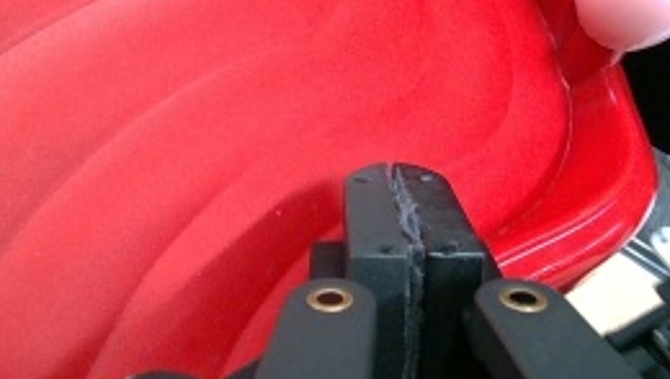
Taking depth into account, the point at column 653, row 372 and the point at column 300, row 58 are 0.21 m apart.
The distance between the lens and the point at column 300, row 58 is 0.13 m.
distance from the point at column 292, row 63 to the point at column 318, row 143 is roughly 0.02 m
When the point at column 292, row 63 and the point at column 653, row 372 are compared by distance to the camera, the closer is the point at column 292, row 63.
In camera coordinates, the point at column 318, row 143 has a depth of 0.12 m.
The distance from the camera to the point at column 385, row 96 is 0.14 m.
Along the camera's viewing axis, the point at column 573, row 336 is 0.07 m out.
